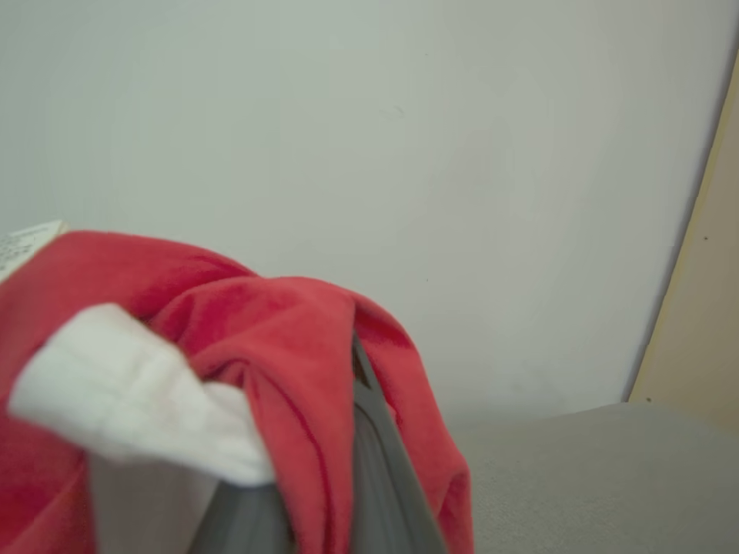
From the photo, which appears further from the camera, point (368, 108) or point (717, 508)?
point (368, 108)

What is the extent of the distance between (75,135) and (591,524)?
757 mm

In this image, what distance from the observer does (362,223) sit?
647 mm

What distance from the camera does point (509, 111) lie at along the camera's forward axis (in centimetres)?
71.0

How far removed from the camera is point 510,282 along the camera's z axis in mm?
802

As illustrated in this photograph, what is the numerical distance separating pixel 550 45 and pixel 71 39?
0.740 m

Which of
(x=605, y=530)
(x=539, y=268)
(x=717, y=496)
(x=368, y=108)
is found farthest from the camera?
(x=539, y=268)

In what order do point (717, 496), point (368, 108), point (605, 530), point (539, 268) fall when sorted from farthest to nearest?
point (539, 268), point (368, 108), point (717, 496), point (605, 530)

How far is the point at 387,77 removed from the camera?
0.613 meters

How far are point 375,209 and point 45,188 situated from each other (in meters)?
0.475

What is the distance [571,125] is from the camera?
2.513 feet

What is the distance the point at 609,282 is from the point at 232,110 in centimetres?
89.2

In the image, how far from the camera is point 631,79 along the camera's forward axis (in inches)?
31.29

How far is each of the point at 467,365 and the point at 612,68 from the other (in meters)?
0.632

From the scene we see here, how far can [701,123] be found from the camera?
0.897 meters

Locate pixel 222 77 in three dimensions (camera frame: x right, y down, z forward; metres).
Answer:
(-0.202, -0.275, 0.518)

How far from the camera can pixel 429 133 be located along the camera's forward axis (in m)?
0.660

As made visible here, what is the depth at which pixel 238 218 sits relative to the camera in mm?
565

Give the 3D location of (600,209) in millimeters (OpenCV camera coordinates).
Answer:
(486, -141, 854)

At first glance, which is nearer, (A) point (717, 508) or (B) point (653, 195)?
(A) point (717, 508)

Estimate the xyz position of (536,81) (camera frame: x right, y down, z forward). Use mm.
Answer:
(292, -344, 716)

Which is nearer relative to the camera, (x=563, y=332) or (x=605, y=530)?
(x=605, y=530)

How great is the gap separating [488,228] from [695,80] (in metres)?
0.587
